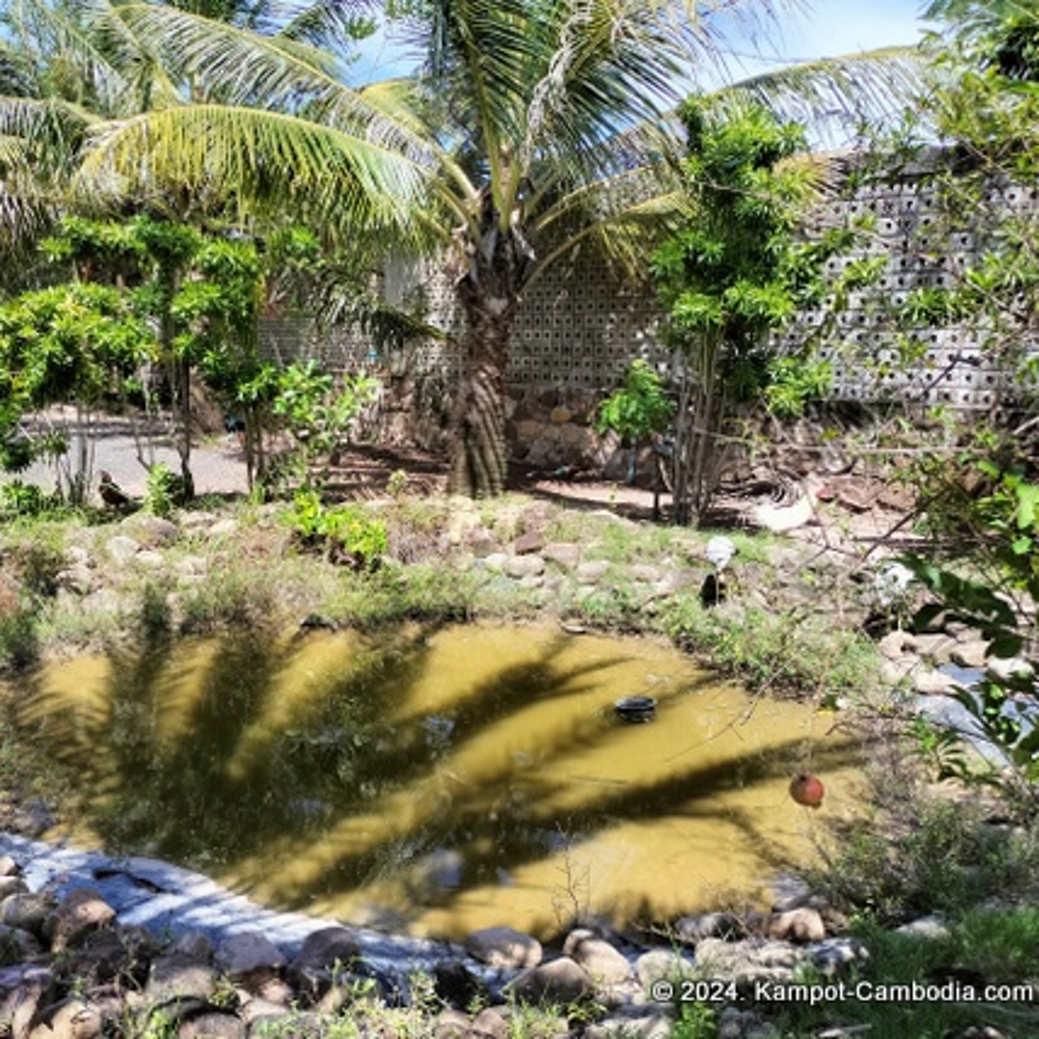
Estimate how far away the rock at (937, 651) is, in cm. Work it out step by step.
Opposite edges: (910, 643), (958, 643)
True span ~ 25.6 cm
Span in the image = 958 - 910 = 48 px
Focal length ~ 980 px
Distance from the camera = focal length * true span / span in the image = 980 * 25.6 / 48 = 522.7 cm
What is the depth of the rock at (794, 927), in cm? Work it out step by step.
Opposite edges: (769, 927), (825, 928)
True span ~ 17.4 cm
Span in the image = sqrt((825 - 769)**2 + (928 - 927)**2) = 56 px
Distance from the camera = focal length * true span / span in the image = 980 * 17.4 / 56 = 304.5 cm
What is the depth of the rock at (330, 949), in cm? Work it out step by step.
Opposite edges: (293, 963), (359, 941)
True span ~ 19.8 cm
Span in the image = sqrt((359 - 293)**2 + (963 - 941)**2) = 70 px
Distance from the camera = focal length * true span / span in the image = 980 * 19.8 / 70 = 277.2 cm
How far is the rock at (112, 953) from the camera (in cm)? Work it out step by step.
Opposite edges: (56, 958), (150, 963)
True span ~ 25.0 cm
Span in the image = sqrt((150 - 56)**2 + (963 - 958)**2) = 94 px
Distance from the camera = focal length * true span / span in the image = 980 * 25.0 / 94 = 260.6 cm
